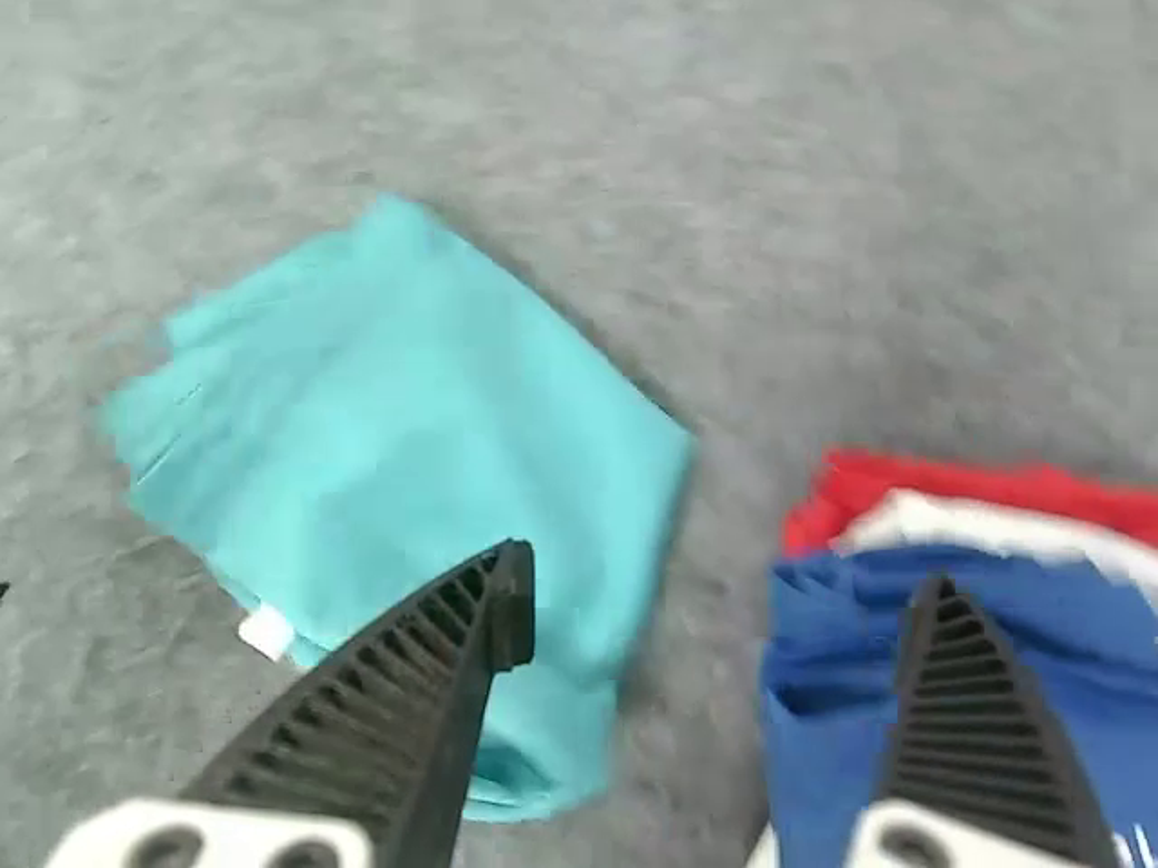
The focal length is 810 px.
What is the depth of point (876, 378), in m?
0.310
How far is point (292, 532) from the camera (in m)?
0.280
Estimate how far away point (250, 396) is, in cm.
28.3
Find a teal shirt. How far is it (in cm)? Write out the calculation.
Pixel: (417, 469)
Edge pixels: (298, 664), (571, 324)
Size in the image = sqrt((571 - 298)**2 + (664 - 324)**2) = 436 px
Real size ~ 15.1 cm
Distance = focal length * real size / size in the image = 810 * 15.1 / 436 = 28.1 cm
